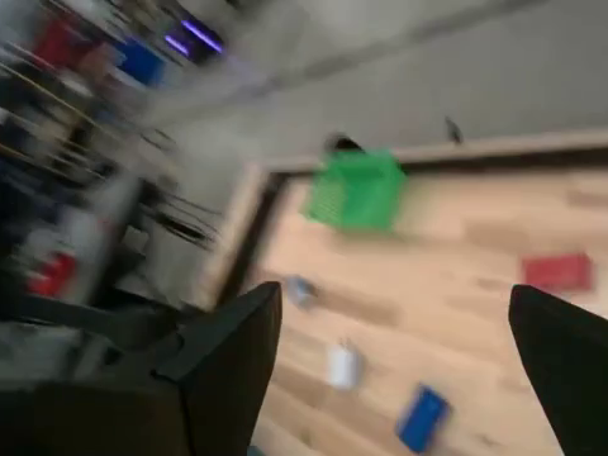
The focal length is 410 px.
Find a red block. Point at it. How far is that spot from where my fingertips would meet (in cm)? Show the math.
Where the fingertips would meet: at (398, 300), depth ≈ 10.9 cm
Red block: at (554, 272), depth ≈ 40.9 cm
Forward = object depth − fingertip depth = 40.9 − 10.9 = 30.0 cm
Right of the fingertips ≈ 18.5 cm
Down from the fingertips ≈ 2.4 cm
Straight-line distance = √(forward² + right² + down²) = √(30.0² + 18.5² + 2.4²) = 35.3 cm
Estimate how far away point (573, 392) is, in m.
0.08
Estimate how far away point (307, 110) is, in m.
2.67
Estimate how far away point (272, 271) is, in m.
0.74
